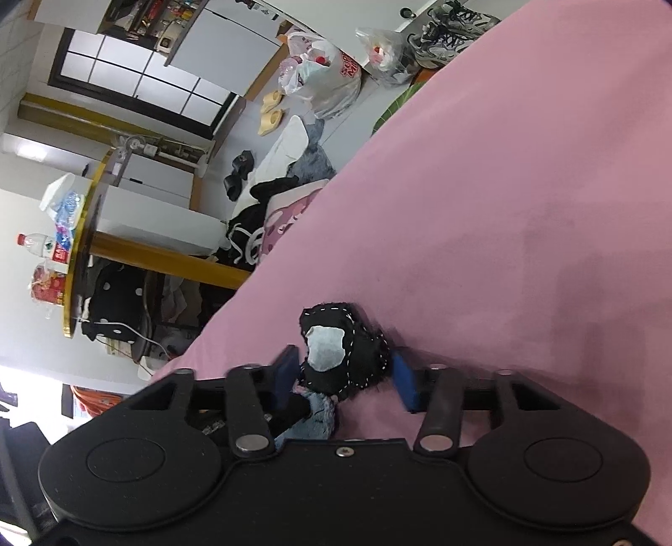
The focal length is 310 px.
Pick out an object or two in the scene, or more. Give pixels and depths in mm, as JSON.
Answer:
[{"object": "denim toy", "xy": [315, 420], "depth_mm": 166}, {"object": "black toy", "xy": [340, 348], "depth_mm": 142}]

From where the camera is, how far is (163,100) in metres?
2.034

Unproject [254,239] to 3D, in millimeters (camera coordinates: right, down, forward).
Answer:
(-317, -133, 1057)

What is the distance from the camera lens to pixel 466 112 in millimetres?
134

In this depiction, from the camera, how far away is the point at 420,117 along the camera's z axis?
0.516 feet

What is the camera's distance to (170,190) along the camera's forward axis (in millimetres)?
2143

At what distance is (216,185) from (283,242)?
2031 millimetres

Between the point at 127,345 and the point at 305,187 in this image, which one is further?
the point at 127,345

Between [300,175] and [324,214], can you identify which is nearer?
[324,214]

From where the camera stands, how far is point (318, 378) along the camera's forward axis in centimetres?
15.2

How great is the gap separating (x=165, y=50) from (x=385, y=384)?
7.596 feet

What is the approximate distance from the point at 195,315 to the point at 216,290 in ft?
0.972

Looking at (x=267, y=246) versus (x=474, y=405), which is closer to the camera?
(x=474, y=405)

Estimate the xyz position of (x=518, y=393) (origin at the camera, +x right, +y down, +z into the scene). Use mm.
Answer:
(51, 34, 78)

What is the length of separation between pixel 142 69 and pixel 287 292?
9.106 ft

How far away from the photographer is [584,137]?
87 mm

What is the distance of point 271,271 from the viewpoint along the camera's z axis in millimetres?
242

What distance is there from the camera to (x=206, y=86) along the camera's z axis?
6.824 ft
